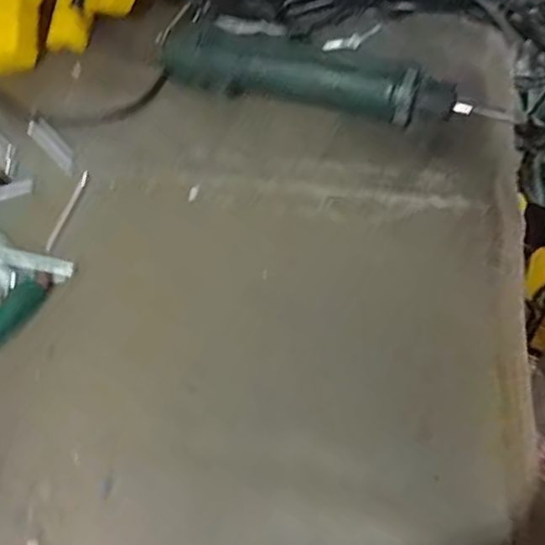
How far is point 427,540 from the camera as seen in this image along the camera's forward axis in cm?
31.6

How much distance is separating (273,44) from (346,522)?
0.311 m

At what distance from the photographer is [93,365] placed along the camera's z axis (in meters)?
0.356

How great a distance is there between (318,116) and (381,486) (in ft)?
0.789

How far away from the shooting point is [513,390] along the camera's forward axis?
35.6 cm

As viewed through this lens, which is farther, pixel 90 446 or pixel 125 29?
pixel 125 29

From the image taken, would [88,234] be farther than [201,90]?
No

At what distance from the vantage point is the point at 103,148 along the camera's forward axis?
1.427 feet

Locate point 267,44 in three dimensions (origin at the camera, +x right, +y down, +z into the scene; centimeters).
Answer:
(-0.3, -16.3, 45.5)

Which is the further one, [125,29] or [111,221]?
[125,29]

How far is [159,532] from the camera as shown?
0.318 meters

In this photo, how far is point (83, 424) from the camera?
0.340m

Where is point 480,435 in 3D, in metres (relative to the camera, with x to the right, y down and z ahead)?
(0.102, 0.079, 0.343)

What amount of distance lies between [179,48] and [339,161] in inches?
6.02

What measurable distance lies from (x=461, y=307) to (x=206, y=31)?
26.4cm

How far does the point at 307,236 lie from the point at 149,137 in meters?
0.132

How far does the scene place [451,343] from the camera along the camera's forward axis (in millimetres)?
373

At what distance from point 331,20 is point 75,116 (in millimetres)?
224

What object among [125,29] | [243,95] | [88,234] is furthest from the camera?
[125,29]

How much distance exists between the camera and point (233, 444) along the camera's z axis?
0.338 m

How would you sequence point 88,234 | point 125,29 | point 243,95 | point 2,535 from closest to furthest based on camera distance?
point 2,535, point 88,234, point 243,95, point 125,29

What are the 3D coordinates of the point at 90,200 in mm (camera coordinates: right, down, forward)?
(-119, -47, 416)

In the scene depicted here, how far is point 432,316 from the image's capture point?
15.08 inches
